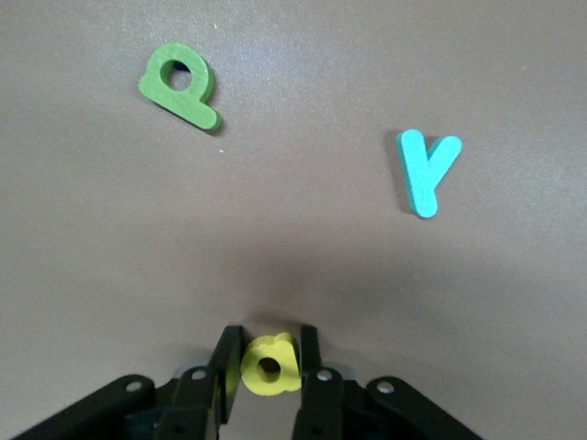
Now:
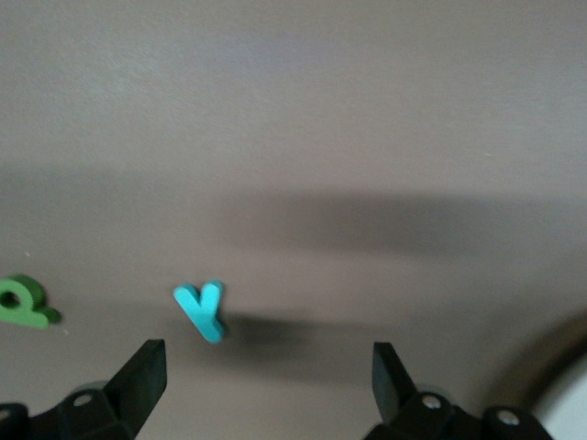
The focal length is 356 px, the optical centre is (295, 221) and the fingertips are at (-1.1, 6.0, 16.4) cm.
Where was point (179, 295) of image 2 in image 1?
[408, 140]
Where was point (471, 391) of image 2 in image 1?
out of view
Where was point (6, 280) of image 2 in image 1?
[180, 45]
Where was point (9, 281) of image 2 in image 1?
[184, 47]
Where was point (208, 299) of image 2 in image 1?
[441, 159]
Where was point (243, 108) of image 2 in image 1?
out of view
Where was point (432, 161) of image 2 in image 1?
out of view
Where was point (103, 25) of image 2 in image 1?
out of view
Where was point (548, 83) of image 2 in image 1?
out of view
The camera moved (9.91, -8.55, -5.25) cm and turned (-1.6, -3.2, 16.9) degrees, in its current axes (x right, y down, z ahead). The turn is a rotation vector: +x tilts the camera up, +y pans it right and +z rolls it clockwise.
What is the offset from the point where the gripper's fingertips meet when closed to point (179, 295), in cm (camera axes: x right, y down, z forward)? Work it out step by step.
Match in image 1: (408, 140)
Lens distortion: small
Without the rotation = (408, 140) rotated by (1.6, 3.2, -16.9) degrees = (400, 95)
Parallax in x = 400 - 179 = 221 px
Pixels from centre = 400 - 295 = 105 px
Depth = (focal length × move right - pixels from centre × move ahead) / parallax = (356 × 9.91 - 105 × (-5.25)) / 221 = (3527.96 - (-551.25)) / 221 = 4079.21 / 221 = 18.5 cm
Right of the camera = (x - centre x) × depth / focal length = (179 - 295) × 18.5 / 356 = -6.0 cm
Down from the camera = (y - centre y) × depth / focal length = (295 - 221) × 18.5 / 356 = 3.8 cm
From the fingertips = (right, down, depth) - fingertips = (-6.0, 3.8, 18.5) - (-1.1, 6.0, 16.4) = (-4.9, -2.2, 2.1) cm
Between the fingers? no
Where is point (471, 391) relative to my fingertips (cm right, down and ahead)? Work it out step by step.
Match in image 1: out of view, so can't triangulate
Estimated depth ≈ 19.9 cm
Right of the camera ≈ 10.0 cm
Down from the camera ≈ 9.7 cm
From the fingertips = (right, down, depth) - fingertips = (10.0, 9.7, 19.9) - (-1.1, 6.0, 16.4) = (11.1, 3.7, 3.5) cm
Between the fingers? no
